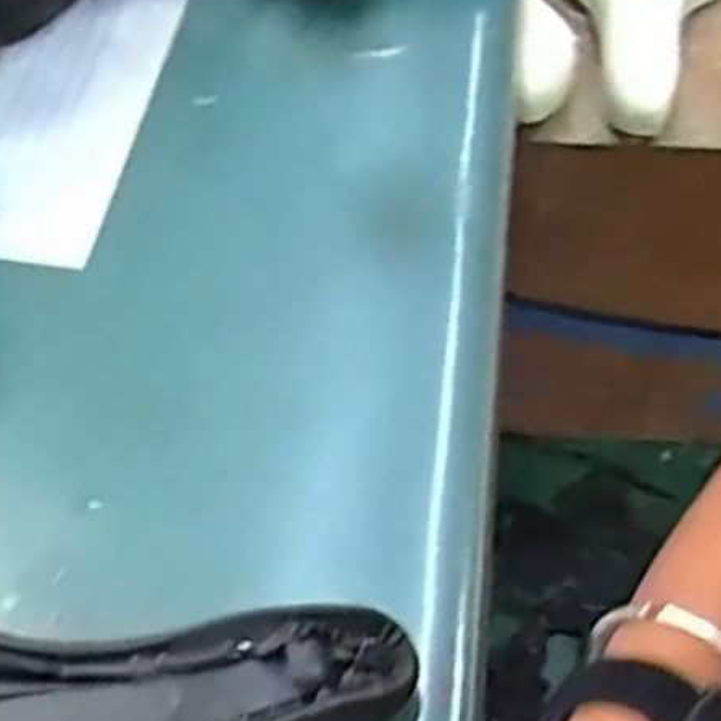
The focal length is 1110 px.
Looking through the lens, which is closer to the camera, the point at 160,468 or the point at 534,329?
the point at 160,468

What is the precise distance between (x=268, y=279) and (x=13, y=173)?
13.6cm

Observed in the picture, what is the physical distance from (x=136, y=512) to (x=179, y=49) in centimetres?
25.6

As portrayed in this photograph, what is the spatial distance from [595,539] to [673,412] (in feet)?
0.587

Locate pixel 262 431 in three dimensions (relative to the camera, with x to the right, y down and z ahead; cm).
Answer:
(-5.1, 3.8, 58.5)

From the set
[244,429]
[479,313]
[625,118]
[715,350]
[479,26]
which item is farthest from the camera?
[715,350]

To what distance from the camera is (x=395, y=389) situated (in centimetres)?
57.8

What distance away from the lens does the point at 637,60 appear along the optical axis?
1.085 metres

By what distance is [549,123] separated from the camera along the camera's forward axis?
83.9 centimetres

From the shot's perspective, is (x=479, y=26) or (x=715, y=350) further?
(x=715, y=350)

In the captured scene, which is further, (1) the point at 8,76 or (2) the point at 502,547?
(2) the point at 502,547

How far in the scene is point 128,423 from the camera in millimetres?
577

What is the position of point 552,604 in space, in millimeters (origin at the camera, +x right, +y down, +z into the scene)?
(217, 275, 1224)

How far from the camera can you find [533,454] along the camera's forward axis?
1403mm

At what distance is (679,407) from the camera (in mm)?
1264

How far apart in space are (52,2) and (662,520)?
0.951 meters

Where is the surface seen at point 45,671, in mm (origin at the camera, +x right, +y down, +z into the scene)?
(-108, 107, 379)

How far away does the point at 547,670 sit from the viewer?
1.169 meters

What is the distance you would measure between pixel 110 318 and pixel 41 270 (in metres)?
0.038

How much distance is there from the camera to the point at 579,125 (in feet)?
2.772

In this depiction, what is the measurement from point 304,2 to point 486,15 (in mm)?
106

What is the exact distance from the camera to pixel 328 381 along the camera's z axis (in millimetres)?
574

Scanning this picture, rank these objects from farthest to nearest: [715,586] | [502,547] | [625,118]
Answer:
[502,547] → [625,118] → [715,586]
